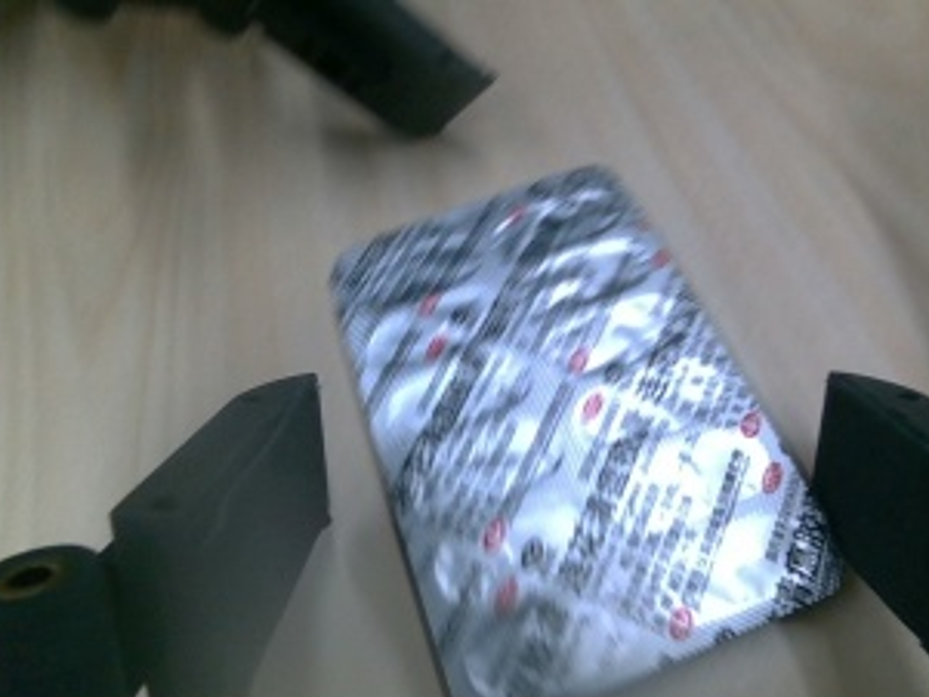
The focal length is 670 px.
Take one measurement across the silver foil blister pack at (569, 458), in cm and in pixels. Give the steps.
Actual span ≈ 9.0 cm
Opposite edges: (460, 210), (662, 667)
Span in the image = √((662 - 460)² + (667 - 210)²) = 500 px
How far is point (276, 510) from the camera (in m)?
0.078
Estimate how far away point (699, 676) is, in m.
0.095
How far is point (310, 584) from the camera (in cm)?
10.7
